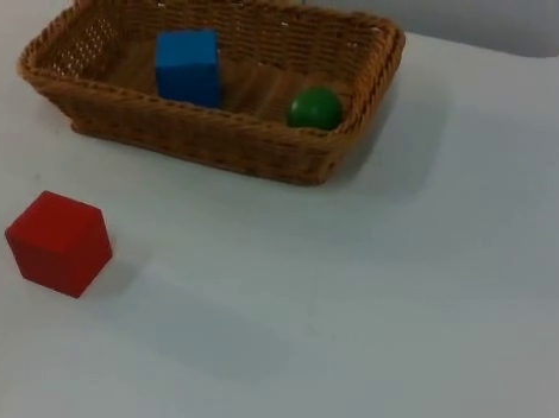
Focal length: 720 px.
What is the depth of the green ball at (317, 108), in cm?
57.3
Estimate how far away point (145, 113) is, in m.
0.568
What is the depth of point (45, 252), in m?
0.489
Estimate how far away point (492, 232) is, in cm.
54.6
